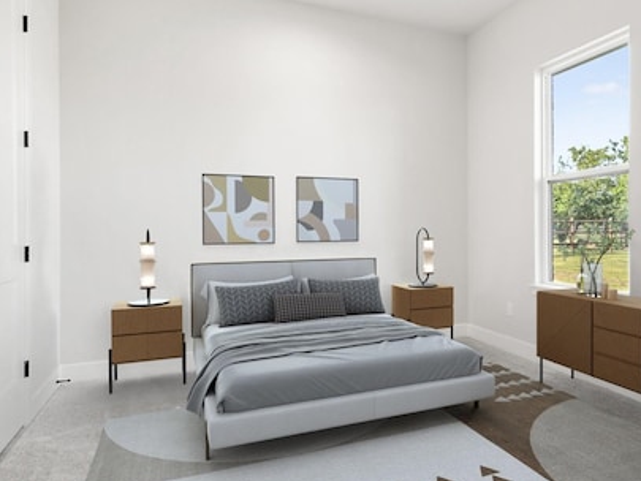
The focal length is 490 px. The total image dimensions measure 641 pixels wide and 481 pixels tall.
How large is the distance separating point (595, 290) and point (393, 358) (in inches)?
66.3

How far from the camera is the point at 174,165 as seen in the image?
4565mm

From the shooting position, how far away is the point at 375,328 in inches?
142

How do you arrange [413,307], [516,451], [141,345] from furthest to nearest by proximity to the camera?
[413,307] > [141,345] > [516,451]

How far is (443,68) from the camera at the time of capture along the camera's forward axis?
5.37 metres

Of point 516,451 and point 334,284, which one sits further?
point 334,284

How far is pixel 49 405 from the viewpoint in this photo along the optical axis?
3750mm

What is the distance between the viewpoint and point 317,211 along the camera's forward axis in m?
4.93

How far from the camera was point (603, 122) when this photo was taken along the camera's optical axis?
12.4 ft

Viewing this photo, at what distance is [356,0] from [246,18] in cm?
108

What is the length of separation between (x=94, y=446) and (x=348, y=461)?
58.5 inches

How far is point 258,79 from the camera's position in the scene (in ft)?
15.6

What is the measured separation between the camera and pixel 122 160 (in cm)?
445

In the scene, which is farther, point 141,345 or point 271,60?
point 271,60

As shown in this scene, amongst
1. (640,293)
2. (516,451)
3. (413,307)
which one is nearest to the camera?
(516,451)

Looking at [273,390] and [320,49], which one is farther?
[320,49]

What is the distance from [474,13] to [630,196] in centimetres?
263

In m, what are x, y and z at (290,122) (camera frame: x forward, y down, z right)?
(4.86, -1.16, -0.27)

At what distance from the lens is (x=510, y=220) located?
15.6 feet

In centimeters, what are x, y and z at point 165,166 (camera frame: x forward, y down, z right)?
(454, -65, -134)

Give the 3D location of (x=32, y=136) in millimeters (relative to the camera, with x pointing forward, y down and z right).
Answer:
(3556, -696, -1888)

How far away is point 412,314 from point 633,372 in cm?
215

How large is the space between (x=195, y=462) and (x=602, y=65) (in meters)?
4.17
